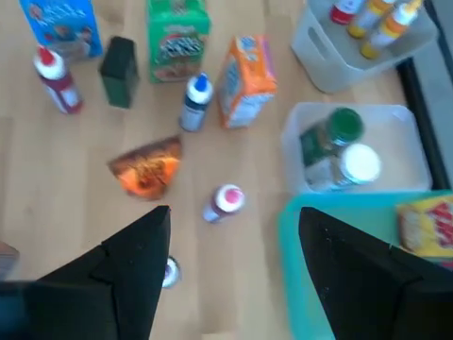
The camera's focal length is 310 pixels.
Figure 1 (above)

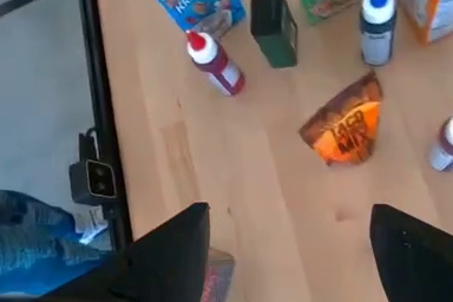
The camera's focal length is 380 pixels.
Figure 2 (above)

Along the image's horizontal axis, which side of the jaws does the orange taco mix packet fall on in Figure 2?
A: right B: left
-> A
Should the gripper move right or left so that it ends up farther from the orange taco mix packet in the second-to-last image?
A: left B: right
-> B
